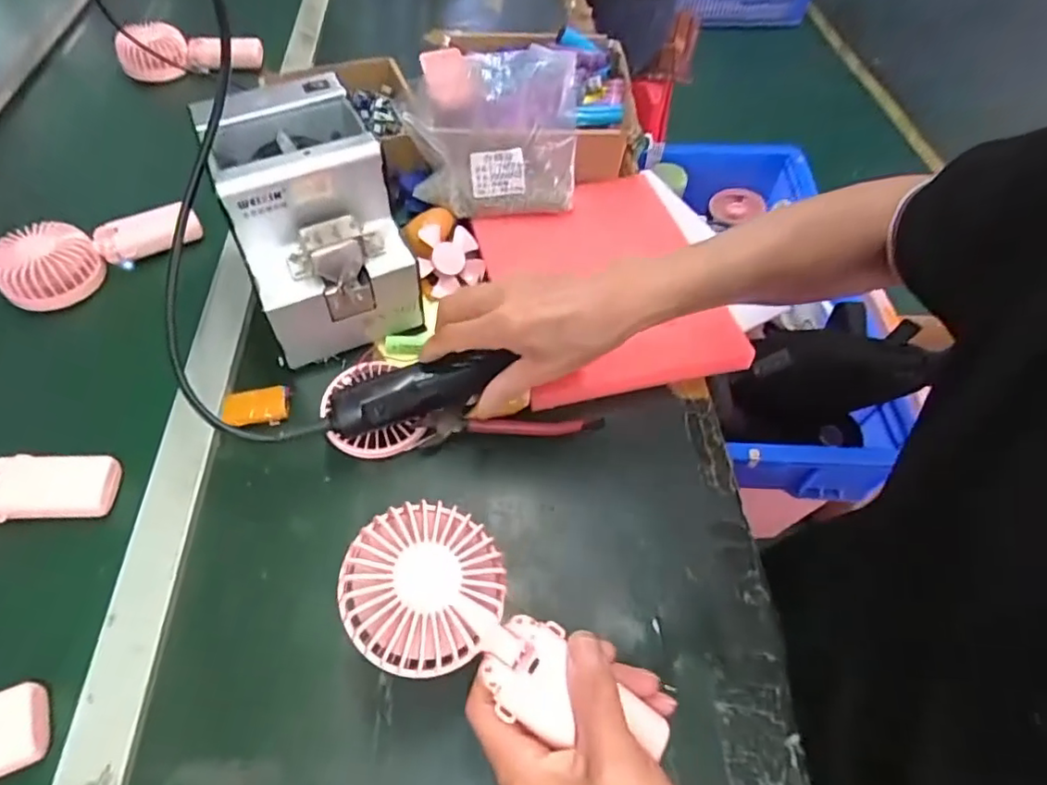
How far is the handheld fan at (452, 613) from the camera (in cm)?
30.2
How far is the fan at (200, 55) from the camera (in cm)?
79.3
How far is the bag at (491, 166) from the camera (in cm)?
57.7
